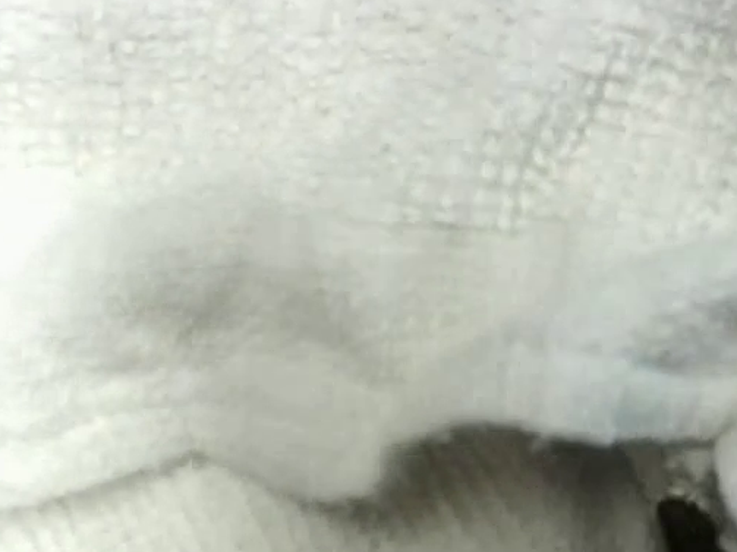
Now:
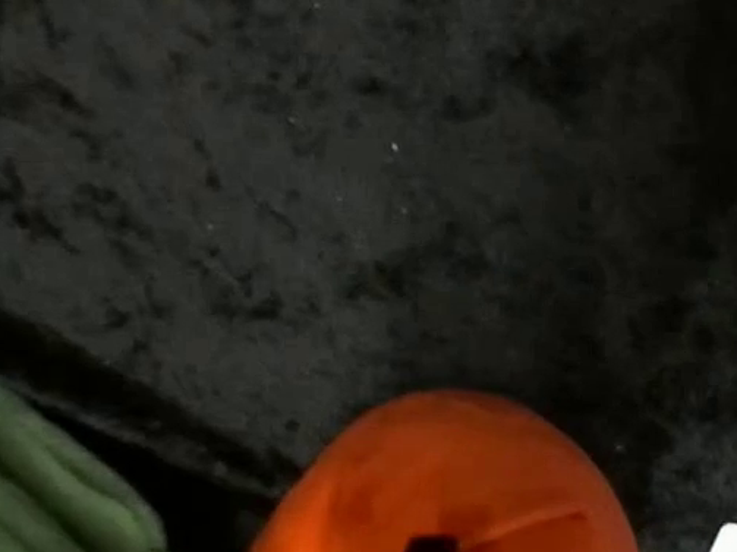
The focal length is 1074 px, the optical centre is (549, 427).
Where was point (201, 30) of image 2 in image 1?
out of view
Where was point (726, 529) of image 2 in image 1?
out of view
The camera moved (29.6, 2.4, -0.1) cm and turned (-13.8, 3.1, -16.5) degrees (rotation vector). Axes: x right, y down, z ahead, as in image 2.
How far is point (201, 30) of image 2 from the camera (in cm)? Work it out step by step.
Match in image 1: out of view, so can't triangulate
Estimated depth ≈ 20.0 cm
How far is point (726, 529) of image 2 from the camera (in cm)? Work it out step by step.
Match in image 1: out of view, so can't triangulate
Estimated depth ≈ 24.5 cm
